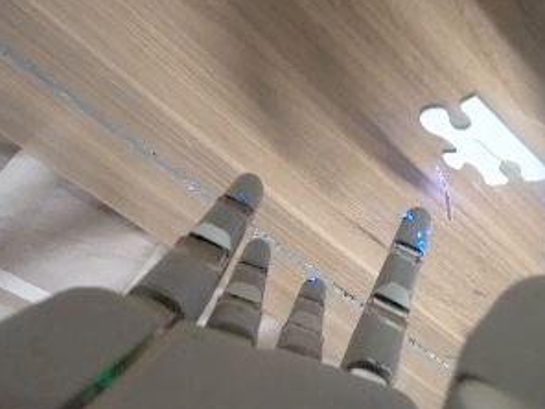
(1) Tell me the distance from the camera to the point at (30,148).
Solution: approx. 536mm
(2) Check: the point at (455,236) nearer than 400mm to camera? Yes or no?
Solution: yes
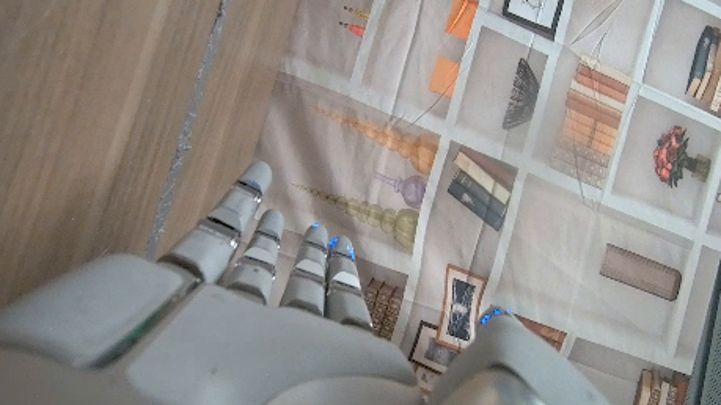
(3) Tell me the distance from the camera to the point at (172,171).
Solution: approx. 255mm
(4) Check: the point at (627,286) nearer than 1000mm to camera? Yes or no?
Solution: yes
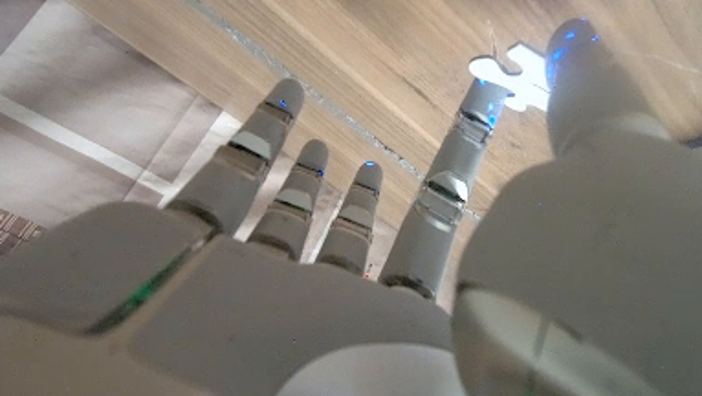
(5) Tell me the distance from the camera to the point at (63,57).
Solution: approx. 511mm
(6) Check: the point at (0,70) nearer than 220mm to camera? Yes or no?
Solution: no
